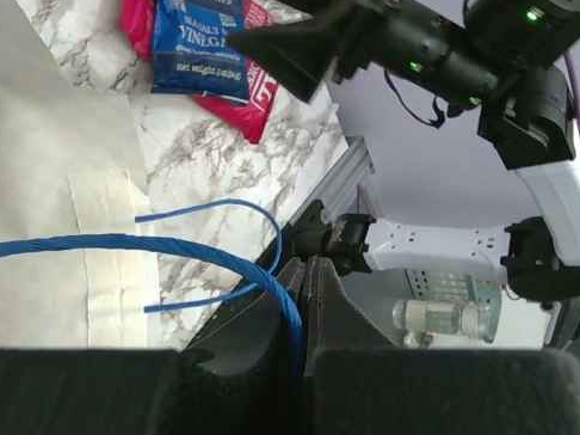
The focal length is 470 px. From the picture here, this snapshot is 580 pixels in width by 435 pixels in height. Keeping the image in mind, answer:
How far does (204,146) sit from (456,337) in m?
0.773

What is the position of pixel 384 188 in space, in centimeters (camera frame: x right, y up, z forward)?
(20.7, 6.4, 100.7)

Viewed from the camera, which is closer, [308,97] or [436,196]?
[308,97]

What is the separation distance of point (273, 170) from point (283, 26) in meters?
0.406

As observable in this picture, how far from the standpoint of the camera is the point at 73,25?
488 mm

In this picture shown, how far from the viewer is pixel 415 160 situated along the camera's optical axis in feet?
3.038

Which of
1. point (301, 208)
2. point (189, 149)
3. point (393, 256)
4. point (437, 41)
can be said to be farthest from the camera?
point (301, 208)

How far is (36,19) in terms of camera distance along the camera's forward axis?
1.507 feet

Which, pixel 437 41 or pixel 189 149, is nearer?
pixel 437 41

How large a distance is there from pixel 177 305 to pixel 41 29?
0.322m

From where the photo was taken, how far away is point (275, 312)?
0.099 m

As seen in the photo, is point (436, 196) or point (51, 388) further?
point (436, 196)

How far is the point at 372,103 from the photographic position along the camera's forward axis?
886 mm

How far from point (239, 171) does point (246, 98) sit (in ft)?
0.370

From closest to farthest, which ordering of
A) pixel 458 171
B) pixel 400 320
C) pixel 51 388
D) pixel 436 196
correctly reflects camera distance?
pixel 51 388 < pixel 458 171 < pixel 436 196 < pixel 400 320

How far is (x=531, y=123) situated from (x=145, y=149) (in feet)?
1.346

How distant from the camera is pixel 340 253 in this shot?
2.280ft

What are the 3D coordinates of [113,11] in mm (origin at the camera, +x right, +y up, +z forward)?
(-192, 226, 524)

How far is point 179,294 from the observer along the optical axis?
59.0 centimetres

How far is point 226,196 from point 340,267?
0.659 ft

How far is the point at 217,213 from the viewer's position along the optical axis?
0.643 meters

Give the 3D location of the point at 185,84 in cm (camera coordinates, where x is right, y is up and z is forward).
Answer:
(-11.7, 15.0, 53.7)

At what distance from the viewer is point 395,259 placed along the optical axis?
659 mm
